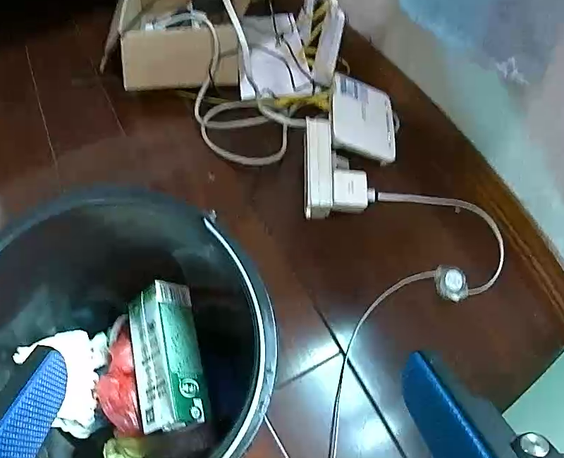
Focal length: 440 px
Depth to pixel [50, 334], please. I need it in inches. around 15.1 in
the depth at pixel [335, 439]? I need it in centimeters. around 45.7 cm
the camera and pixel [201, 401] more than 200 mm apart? yes
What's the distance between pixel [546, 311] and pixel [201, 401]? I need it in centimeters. around 52.7 cm
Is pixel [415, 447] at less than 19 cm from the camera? no
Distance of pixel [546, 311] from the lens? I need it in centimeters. around 56.7 cm
